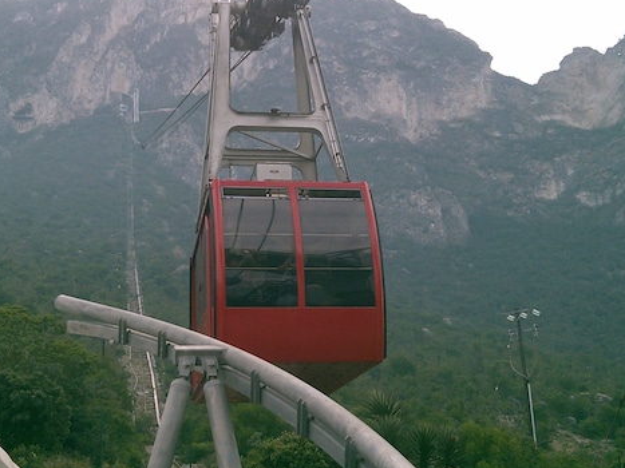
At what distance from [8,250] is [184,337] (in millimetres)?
60778

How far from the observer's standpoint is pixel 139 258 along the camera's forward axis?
73.6 m

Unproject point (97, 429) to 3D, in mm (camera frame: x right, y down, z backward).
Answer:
(-9099, 8283, -36979)

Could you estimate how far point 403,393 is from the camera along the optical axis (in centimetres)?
4776

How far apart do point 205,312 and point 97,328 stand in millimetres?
1163

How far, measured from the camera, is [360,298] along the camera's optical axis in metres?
8.85

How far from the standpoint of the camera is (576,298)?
7765 cm

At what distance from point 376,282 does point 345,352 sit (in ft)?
2.50

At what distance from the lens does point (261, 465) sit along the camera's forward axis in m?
26.1

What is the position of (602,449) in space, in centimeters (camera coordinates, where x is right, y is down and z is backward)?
(1209, 903, -3767)

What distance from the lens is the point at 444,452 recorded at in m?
21.8

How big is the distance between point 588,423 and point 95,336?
1536 inches

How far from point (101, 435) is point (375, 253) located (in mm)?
29420

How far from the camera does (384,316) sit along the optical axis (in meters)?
9.00

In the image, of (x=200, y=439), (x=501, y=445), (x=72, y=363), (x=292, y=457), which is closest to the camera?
(x=292, y=457)

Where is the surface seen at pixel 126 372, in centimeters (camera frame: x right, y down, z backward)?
(-1108, 825, -5237)

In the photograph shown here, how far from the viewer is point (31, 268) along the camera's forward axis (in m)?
61.2

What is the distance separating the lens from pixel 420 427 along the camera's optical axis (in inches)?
897

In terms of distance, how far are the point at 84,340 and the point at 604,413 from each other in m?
29.7

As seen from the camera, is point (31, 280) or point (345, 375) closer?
point (345, 375)

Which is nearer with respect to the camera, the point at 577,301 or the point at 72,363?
the point at 72,363

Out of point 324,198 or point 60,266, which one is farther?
point 60,266

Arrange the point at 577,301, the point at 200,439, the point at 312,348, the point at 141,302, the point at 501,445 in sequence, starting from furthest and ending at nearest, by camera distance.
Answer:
the point at 577,301 > the point at 141,302 > the point at 200,439 > the point at 501,445 > the point at 312,348
